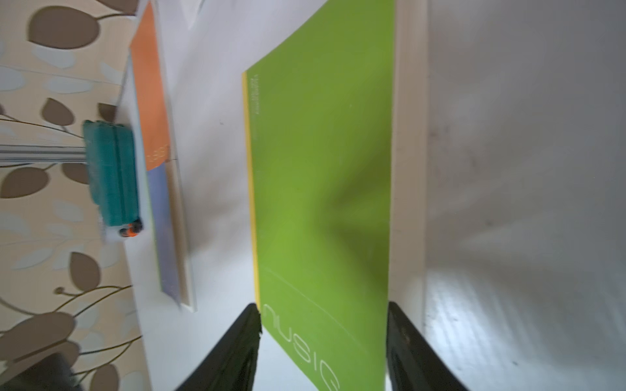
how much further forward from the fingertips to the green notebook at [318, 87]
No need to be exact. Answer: 0.09 m
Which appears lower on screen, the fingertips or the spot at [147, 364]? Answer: the spot at [147, 364]
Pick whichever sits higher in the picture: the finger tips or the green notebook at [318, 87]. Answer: the green notebook at [318, 87]
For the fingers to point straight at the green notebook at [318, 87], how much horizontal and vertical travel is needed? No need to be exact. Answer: right 0.00 m / up 0.08 m
